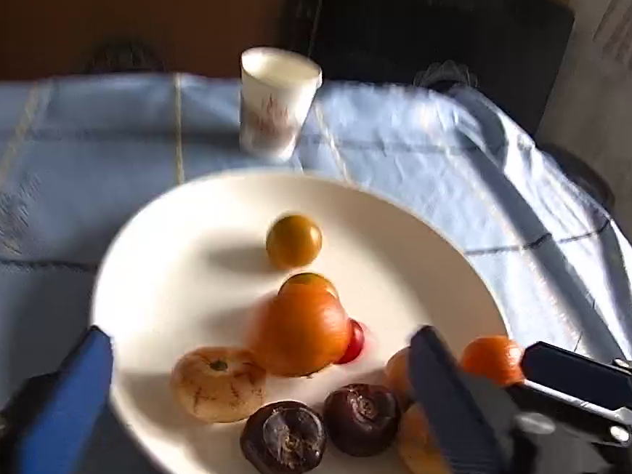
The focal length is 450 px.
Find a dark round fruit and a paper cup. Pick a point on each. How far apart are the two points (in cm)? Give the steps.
Dark round fruit: at (284, 435), depth ≈ 19.2 cm
Paper cup: at (280, 84), depth ≈ 36.1 cm
Offset in the image plane ≈ 21.2 cm
Depth offset = 36.1 - 19.2 = 16.9 cm
Total distance = √(offset in the image plane² + depth offset²) = √(21.2² + 16.9²) = 27.1 cm
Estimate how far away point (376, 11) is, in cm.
110.0
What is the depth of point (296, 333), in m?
0.219
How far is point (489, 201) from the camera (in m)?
0.438
